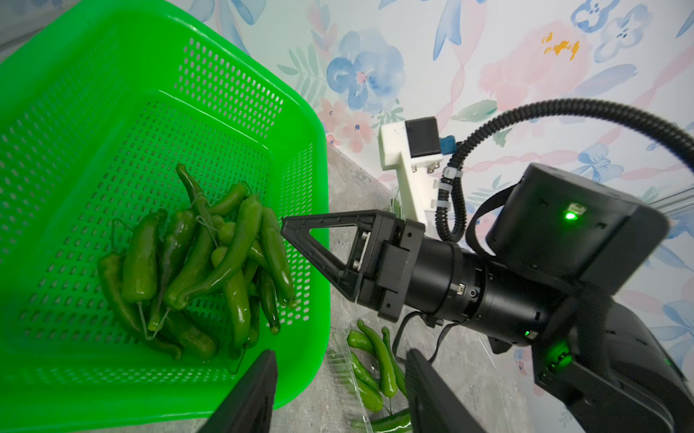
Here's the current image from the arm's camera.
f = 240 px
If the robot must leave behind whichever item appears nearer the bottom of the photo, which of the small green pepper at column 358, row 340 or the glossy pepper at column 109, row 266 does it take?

The glossy pepper

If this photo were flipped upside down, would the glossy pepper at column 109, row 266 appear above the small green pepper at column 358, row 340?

No

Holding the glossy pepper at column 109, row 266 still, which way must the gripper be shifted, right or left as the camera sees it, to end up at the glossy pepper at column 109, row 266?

Left

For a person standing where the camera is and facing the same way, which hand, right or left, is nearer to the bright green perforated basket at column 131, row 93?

Left

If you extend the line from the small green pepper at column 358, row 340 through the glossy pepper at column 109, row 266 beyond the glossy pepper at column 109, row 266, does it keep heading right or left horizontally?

Left

